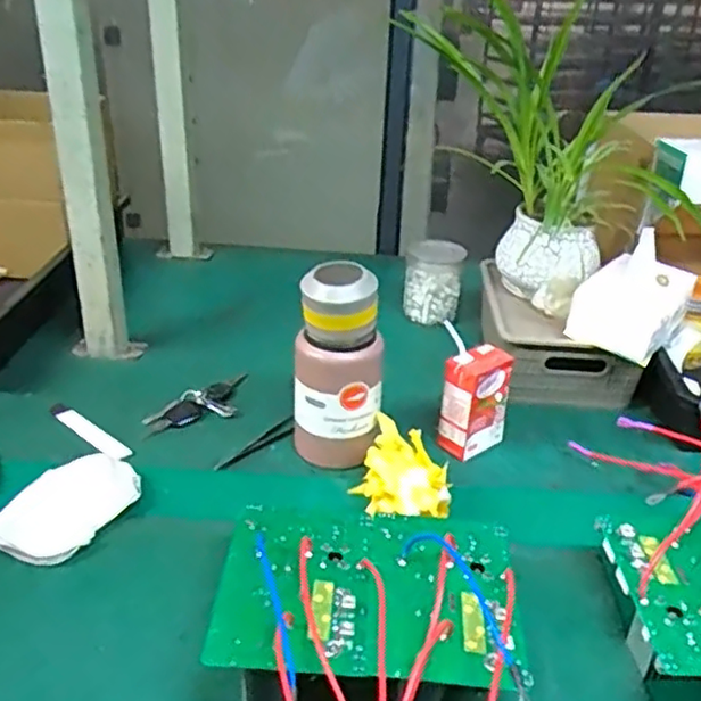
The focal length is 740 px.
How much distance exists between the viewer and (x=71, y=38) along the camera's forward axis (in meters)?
0.753

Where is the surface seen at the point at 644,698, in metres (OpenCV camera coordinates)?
(0.215, 0.254, 0.539)

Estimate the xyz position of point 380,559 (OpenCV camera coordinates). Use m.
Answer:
(0.023, 0.161, 0.570)

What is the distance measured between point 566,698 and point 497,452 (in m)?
0.297

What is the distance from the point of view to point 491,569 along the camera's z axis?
56.7 cm

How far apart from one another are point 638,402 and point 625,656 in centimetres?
35.4

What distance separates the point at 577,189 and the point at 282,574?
1.944 feet

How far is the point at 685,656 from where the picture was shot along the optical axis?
0.513 metres

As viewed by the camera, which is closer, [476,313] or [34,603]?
[34,603]

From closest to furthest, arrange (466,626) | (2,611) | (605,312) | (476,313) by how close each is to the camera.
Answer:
(466,626) < (2,611) < (605,312) < (476,313)

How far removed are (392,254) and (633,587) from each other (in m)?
0.838

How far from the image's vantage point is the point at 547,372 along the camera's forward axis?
846 mm

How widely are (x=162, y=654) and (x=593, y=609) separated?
1.128 feet

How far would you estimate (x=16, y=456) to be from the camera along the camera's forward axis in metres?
0.712

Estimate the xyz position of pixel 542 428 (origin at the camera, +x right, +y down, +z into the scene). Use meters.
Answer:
(0.214, 0.087, 0.823)

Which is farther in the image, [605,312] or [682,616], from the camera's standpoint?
[605,312]

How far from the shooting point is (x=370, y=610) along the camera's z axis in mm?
521

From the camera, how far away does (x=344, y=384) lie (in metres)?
0.719

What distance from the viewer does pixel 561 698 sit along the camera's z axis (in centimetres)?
52.9

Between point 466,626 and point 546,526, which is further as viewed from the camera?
point 546,526

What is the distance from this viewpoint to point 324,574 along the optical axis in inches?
21.77

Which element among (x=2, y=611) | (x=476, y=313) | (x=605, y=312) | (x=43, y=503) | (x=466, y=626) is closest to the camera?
(x=466, y=626)

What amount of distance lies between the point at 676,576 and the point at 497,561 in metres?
0.139
